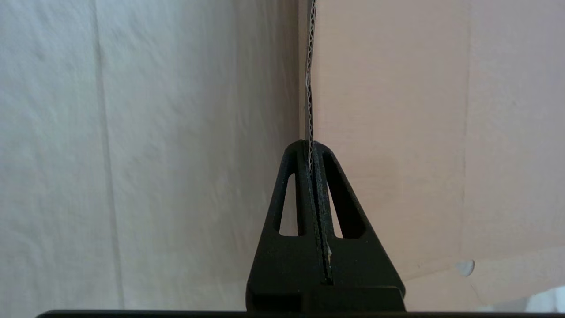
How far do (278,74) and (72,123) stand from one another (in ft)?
0.598

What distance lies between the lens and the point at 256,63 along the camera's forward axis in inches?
10.39

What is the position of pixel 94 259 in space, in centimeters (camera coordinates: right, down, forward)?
(-17.0, 8.8, 25.3)

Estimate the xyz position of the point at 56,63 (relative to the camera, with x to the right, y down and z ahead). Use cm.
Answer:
(-18.4, -7.9, 22.9)

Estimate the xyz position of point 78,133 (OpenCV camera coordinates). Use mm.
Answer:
(-173, -23, 240)

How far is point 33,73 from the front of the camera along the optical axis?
0.736ft

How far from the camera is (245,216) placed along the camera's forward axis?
285mm

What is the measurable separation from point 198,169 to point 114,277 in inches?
4.92

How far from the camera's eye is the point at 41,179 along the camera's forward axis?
0.234 metres

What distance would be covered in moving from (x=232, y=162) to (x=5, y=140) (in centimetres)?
18.0

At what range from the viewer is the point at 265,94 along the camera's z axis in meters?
0.270

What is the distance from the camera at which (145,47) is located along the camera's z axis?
9.81 inches

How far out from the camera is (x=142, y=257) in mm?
267

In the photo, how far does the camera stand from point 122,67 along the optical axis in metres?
0.245

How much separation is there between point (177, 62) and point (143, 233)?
16.1cm

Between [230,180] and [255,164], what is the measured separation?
2.9 cm

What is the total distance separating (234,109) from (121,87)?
9.9cm

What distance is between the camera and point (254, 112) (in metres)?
0.271
